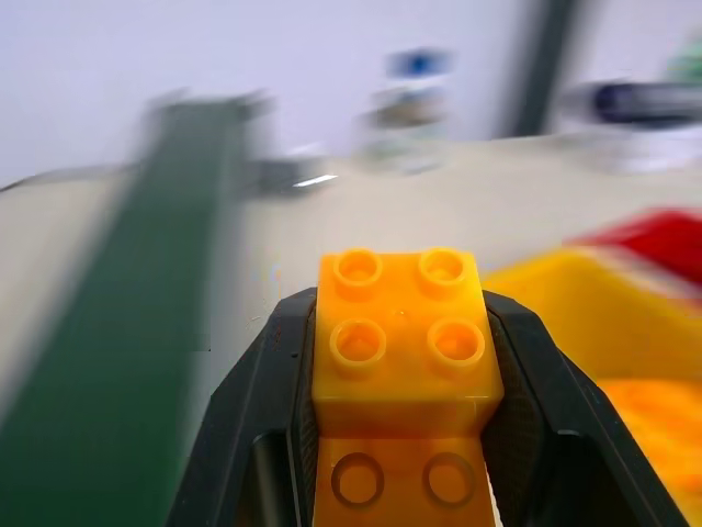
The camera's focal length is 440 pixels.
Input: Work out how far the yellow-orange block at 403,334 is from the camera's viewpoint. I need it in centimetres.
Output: 7.7
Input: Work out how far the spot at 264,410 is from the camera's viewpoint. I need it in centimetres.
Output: 6.1
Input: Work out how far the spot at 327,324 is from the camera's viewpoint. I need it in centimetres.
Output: 8.0
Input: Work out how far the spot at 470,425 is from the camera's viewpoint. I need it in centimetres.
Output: 7.6
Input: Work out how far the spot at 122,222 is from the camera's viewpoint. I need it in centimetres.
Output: 26.1
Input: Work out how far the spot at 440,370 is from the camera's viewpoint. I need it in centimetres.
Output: 7.2
